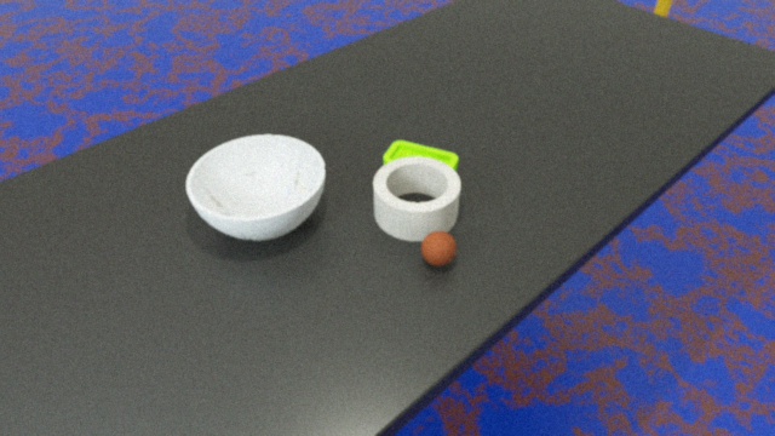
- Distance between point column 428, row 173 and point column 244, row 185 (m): 0.239 m
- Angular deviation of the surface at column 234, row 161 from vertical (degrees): 21 deg
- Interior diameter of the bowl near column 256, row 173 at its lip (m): 0.151 m
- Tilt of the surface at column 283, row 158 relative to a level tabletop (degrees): 67 deg
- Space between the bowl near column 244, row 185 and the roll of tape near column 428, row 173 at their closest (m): 0.060 m
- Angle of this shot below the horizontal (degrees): 43 deg
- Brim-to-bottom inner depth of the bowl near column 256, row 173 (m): 0.066 m
